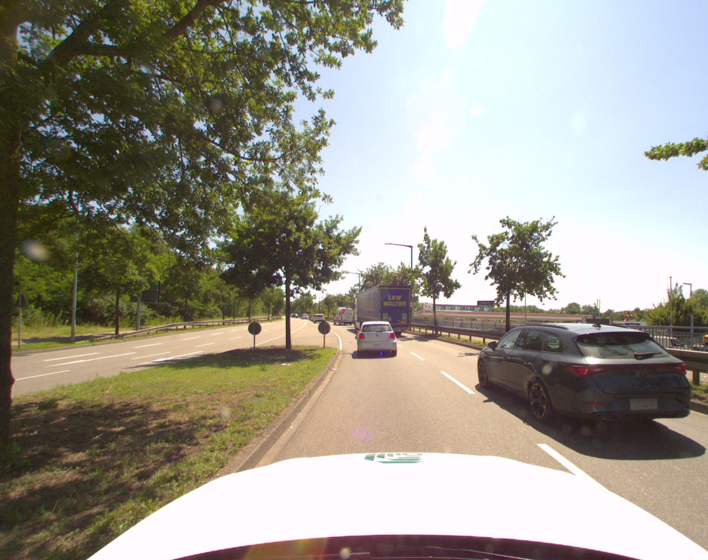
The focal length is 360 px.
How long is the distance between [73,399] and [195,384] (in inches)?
82.9

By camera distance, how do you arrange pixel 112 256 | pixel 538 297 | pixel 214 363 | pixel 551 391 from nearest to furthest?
1. pixel 551 391
2. pixel 112 256
3. pixel 214 363
4. pixel 538 297

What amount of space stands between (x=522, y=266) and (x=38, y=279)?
1572 inches

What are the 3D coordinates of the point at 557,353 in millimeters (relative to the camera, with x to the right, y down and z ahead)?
(2888, 1022, 4762)

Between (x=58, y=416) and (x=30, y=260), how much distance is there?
2.88 meters

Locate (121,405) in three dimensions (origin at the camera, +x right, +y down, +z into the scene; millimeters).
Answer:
(-3861, 2089, 6261)

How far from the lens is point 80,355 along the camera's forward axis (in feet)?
57.9

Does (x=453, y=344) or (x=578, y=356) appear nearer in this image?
(x=578, y=356)

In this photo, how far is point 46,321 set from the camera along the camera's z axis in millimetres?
32130

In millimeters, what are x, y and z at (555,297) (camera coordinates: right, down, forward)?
(9464, 811, 15917)

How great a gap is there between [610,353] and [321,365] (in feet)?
25.2

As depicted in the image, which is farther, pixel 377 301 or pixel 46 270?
pixel 46 270

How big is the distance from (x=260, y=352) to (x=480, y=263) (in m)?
11.2

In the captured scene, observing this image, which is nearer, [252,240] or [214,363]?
[214,363]

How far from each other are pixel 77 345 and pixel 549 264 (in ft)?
82.6

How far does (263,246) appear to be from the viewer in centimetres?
1564

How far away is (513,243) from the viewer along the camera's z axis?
1725cm

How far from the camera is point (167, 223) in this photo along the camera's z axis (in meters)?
5.82

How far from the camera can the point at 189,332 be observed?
3693 centimetres

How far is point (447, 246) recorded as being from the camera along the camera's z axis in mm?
28561

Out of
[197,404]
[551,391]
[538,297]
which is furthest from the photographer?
[538,297]

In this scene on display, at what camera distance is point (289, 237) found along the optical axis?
14.5m

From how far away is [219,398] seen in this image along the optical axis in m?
6.68
